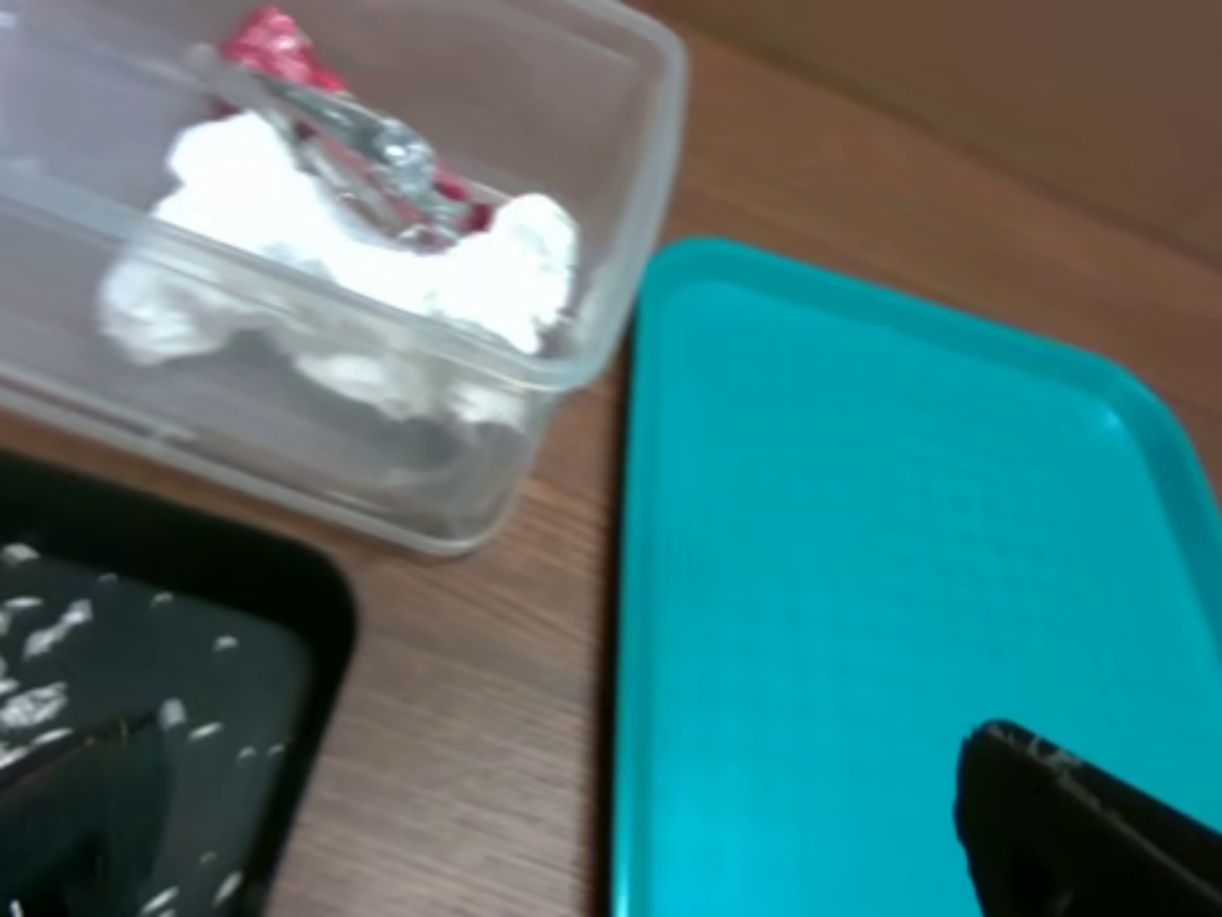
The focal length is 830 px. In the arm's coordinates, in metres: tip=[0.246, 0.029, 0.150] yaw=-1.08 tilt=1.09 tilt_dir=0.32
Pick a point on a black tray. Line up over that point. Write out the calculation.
Black tray: pixel (189, 582)
Going straight down, the gripper lands at: (377, 910)
Gap right in the image ≈ -0.067 m
Gap up in the image ≈ 0.082 m
Image right, in the arm's axes = (cos(yaw), sin(yaw)) = (cos(-1.08), sin(-1.08)) = (0.471, -0.882)
Image up, in the arm's axes = (-sin(yaw), cos(yaw)) = (0.882, 0.471)
Move = gap right × image right + gap up × image up = -0.067 × (0.471, -0.882) + 0.082 × (0.882, 0.471) = (0.041, 0.098) m
Target = tip + move = (0.246, 0.029) + (0.041, 0.098) = (0.287, 0.127) m
Distance to move = √(0.041² + 0.098²) = 0.106 m
Lined up before moving (within 0.02 m)? 0.106 ≥ 0.02, so no
